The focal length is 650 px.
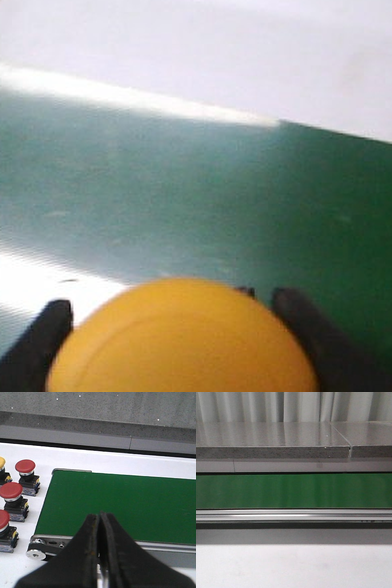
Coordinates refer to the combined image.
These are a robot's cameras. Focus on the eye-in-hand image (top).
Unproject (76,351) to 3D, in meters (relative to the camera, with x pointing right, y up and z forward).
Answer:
(-0.016, -0.021, 0.090)

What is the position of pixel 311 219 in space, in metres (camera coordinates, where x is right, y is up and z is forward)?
(0.037, -0.007, 0.214)

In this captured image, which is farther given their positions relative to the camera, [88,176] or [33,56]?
[33,56]

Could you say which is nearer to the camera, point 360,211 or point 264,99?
point 360,211

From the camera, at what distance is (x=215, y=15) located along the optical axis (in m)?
0.307

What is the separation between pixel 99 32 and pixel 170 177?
120mm

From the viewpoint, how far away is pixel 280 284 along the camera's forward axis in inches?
8.28

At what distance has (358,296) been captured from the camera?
20.8cm

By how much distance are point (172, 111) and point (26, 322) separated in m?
0.085

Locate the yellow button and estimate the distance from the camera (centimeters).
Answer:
(184, 389), 8.6 centimeters

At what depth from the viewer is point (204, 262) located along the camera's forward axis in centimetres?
21.3

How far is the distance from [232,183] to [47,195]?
6.3 cm

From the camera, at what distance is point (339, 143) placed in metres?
0.218

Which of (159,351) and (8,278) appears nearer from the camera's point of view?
(159,351)

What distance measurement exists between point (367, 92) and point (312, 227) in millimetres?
105

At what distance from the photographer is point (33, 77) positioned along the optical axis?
0.753 feet

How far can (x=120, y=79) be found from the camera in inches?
11.88

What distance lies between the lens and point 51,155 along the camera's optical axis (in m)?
0.224
